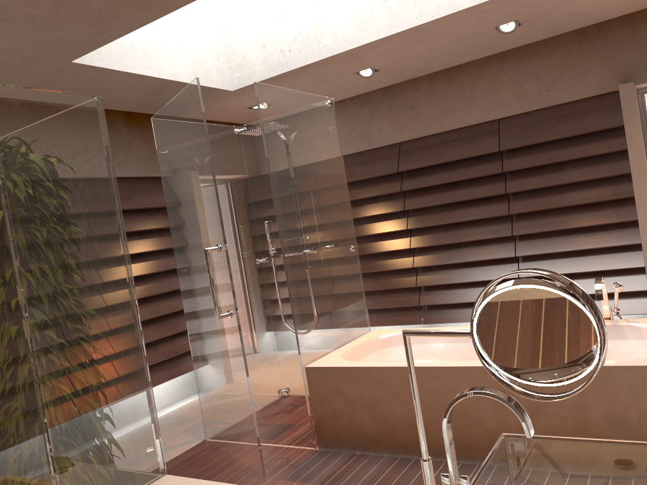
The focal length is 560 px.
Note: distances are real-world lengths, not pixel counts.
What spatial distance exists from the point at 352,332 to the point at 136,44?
7.96ft

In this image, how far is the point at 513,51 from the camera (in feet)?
15.9

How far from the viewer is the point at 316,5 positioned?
4.04 m

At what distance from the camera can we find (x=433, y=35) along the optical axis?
3.93 m

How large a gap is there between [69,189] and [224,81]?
3.07 meters

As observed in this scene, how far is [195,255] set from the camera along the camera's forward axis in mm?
3427

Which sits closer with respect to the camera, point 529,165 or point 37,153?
point 37,153

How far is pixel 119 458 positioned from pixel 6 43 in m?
2.33

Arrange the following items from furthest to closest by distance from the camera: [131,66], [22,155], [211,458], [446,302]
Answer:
1. [446,302]
2. [131,66]
3. [211,458]
4. [22,155]

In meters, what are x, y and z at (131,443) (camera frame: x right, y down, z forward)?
(-0.57, 0.60, 1.67)

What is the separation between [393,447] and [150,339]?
99.4 inches

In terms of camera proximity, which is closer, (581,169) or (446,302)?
(581,169)

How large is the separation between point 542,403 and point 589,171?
267 cm

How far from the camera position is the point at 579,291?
730 mm

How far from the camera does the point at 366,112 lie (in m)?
5.65

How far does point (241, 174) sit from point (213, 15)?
1.28 meters

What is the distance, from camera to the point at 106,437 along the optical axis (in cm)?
160

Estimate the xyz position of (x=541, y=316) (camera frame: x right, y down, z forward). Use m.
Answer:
(0.30, 0.10, 0.76)

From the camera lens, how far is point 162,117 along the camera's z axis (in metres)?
3.55

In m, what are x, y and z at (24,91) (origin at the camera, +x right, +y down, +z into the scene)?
(-0.81, -0.41, 1.52)

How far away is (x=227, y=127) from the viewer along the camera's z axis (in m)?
4.37

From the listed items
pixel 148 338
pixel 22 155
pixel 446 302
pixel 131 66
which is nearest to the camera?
pixel 22 155

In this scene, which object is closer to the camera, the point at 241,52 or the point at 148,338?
the point at 241,52
